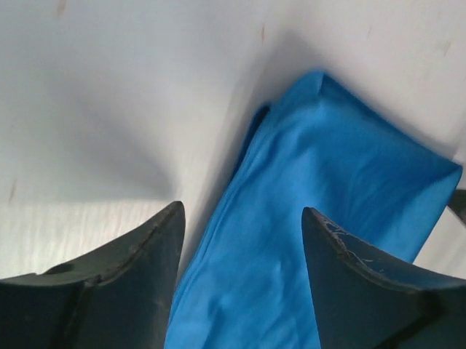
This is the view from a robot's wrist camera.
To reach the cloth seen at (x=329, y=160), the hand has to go right.
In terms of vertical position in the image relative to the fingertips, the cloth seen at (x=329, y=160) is further up.
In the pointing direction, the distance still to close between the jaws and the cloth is 5 centimeters.
